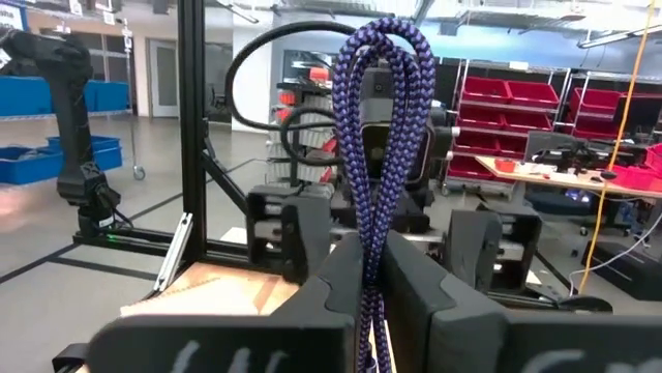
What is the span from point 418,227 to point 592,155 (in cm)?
278.5

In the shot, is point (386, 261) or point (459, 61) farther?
point (459, 61)

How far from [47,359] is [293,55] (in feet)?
14.696

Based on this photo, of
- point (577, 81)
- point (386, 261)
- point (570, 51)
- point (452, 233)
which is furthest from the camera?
point (570, 51)

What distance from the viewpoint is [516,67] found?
382.0 centimetres

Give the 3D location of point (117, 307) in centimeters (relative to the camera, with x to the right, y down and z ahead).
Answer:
(-111.8, 61.8, 172.1)

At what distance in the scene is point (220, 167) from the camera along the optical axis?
619 millimetres

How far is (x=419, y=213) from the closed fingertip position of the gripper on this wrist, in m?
0.111

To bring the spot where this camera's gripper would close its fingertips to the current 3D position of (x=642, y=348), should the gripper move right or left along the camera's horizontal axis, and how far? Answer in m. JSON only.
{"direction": "right", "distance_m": 0.022}

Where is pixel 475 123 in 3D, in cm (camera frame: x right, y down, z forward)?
(161.1, -72.3, 377.2)

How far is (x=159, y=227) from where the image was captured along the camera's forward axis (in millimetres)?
2608

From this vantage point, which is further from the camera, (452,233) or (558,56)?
(558,56)

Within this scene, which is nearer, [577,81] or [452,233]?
[452,233]

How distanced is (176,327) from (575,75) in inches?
193.83

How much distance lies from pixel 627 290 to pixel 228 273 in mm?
2843

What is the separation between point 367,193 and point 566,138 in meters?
2.944

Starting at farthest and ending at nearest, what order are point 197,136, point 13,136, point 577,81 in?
1. point 577,81
2. point 13,136
3. point 197,136

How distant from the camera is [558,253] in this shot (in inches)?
109.65

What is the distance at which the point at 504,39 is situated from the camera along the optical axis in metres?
4.451

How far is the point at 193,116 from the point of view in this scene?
0.597 meters

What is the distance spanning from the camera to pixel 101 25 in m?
3.548

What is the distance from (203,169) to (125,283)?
1704 mm

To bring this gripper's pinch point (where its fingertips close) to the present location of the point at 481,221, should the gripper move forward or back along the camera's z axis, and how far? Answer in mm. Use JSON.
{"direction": "forward", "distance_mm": 74}

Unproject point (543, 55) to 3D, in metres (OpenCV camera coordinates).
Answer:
(2.763, -1.734, 4.348)

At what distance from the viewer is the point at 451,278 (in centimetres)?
7.3

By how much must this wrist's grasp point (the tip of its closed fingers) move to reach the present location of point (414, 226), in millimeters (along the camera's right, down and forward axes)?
(41, 6, 101)

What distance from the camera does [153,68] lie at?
5182 millimetres
